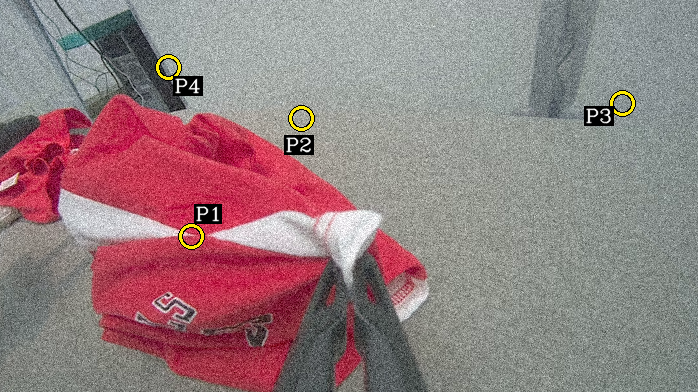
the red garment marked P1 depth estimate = 5.7 in
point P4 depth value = 38.8 in
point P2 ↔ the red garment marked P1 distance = 12.3 in
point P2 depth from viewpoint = 17.0 in
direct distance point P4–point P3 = 43.3 in
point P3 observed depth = 20.1 in
